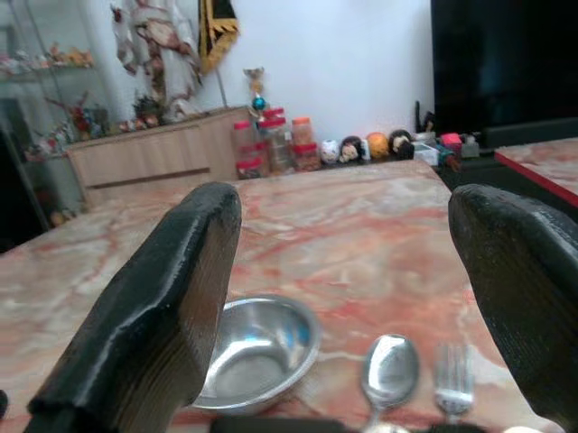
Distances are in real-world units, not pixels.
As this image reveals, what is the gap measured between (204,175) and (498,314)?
1303mm

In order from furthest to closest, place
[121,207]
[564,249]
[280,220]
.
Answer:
[121,207], [280,220], [564,249]

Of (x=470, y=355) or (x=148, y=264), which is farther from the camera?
(x=470, y=355)

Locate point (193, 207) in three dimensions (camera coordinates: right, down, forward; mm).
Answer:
(-19, -1, 76)

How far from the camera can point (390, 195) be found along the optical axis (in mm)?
674

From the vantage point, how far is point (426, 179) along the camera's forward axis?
2.389 feet

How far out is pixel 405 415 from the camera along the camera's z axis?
0.778ft

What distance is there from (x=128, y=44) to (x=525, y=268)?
1.745 meters

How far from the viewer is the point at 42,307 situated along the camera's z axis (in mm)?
483

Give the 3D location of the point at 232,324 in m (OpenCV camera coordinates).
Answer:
(-0.047, 0.099, 0.317)

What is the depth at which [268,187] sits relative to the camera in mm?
886

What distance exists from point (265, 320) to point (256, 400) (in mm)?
93

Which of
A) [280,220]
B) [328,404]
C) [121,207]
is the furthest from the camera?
[121,207]

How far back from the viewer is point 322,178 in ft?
2.870

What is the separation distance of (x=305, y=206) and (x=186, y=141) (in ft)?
2.468

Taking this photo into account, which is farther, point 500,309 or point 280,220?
point 280,220

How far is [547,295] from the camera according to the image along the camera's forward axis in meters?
0.062

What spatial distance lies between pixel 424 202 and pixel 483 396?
0.406 metres

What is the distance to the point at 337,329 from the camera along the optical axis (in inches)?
13.02

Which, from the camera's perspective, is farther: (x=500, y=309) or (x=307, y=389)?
(x=307, y=389)

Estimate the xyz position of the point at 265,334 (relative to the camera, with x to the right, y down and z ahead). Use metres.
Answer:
(-0.018, 0.106, 0.310)

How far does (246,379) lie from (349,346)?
89 mm

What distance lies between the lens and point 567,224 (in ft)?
0.220
